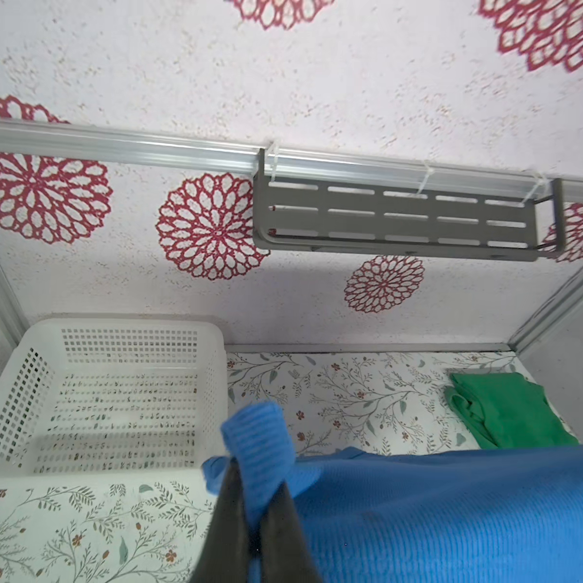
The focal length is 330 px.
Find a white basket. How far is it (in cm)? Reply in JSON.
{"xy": [107, 403], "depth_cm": 61.3}
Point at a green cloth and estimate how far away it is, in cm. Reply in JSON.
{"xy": [503, 407], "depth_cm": 68.2}
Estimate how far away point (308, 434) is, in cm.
62.9
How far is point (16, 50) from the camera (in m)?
0.362
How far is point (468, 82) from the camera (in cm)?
43.5
